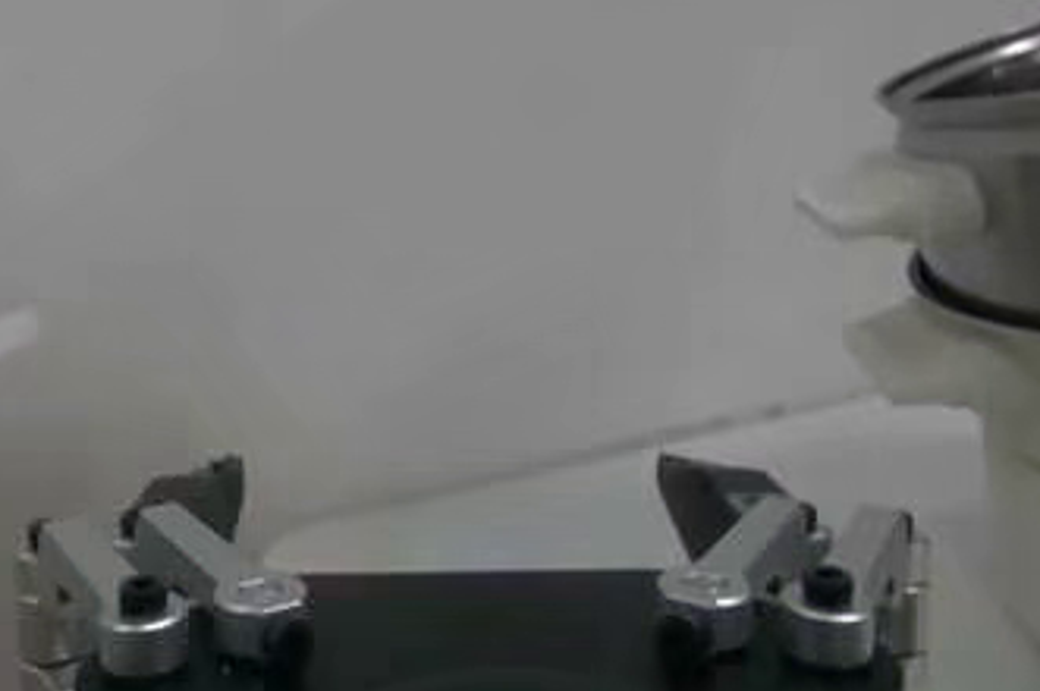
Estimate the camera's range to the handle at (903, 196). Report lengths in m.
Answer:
I'd say 0.335 m.
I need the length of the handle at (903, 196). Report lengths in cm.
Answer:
It comes to about 6.1 cm.
